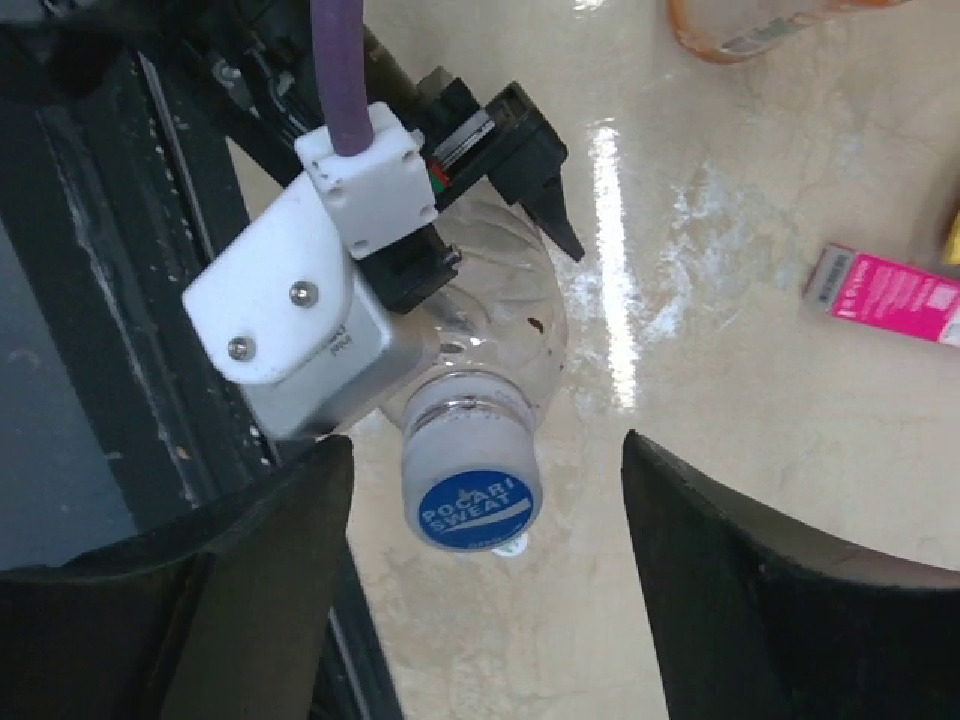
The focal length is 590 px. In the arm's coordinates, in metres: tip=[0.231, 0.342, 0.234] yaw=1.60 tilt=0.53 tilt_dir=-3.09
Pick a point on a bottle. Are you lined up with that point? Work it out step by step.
Bottle: pixel (468, 416)
Going straight down, the gripper lands at: (486, 440)
Offset right in the picture: about -0.004 m
Offset up in the picture: about 0.014 m
Picture right, in the arm's axes = (cos(yaw), sin(yaw)) = (cos(1.60), sin(1.60)) = (-0.029, 1.000)
Picture up, in the arm's axes = (-sin(yaw), cos(yaw)) = (-1.000, -0.029)
Move = offset right * picture right + offset up * picture up = -0.004 * (-0.029, 1.000) + 0.014 * (-1.000, -0.029) = (-0.014, -0.004) m
New position = tip + move = (0.231, 0.342) + (-0.014, -0.004) = (0.217, 0.338) m
Length of the move = sqrt((-0.014)^2 + (-0.004)^2) = 0.015 m
Lined up (within 0.02 m)? 0.015 < 0.02, so yes
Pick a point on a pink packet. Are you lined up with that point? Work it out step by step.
Pink packet: pixel (864, 288)
Going straight down, the gripper lands at: (486, 440)
Offset right in the picture: about 0.201 m
Offset up in the picture: about 0.002 m
Picture right, in the arm's axes = (cos(yaw), sin(yaw)) = (cos(1.60), sin(1.60)) = (-0.029, 1.000)
Picture up, in the arm's axes = (-sin(yaw), cos(yaw)) = (-1.000, -0.029)
Move = offset right * picture right + offset up * picture up = 0.201 * (-0.029, 1.000) + 0.002 * (-1.000, -0.029) = (-0.008, 0.201) m
New position = tip + move = (0.231, 0.342) + (-0.008, 0.201) = (0.223, 0.543) m
Length of the move = sqrt((-0.008)^2 + 0.201^2) = 0.201 m
Lined up (within 0.02 m)? 0.201 >= 0.02, so no
